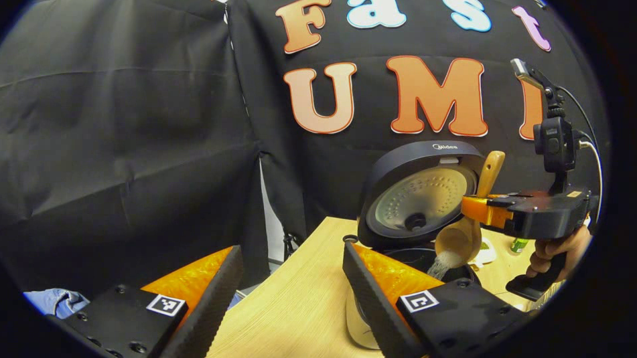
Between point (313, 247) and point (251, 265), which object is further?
point (251, 265)

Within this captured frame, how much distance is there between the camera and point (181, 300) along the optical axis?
0.064m

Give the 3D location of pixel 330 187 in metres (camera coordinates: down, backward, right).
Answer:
(0.047, -0.997, 0.057)

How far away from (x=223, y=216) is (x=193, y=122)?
0.461m

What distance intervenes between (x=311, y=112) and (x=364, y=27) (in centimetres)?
47.7

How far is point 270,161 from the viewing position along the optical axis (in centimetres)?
108.8

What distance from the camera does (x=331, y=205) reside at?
1049 millimetres

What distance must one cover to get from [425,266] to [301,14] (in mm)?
1133

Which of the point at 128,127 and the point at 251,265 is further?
the point at 251,265

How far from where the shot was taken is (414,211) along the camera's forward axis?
36.3 cm

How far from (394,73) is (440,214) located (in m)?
0.578

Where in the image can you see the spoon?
(460, 239)

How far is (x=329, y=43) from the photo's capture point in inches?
27.86

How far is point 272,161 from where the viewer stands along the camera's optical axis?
1.088 metres

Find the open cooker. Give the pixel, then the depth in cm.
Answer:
[420,202], 34.5 cm

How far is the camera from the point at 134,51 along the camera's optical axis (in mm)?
360

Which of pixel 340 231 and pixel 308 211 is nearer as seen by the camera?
pixel 340 231

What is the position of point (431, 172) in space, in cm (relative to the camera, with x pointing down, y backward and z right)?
(-0.6, -28.8, 16.8)

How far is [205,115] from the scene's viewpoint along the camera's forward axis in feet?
2.336
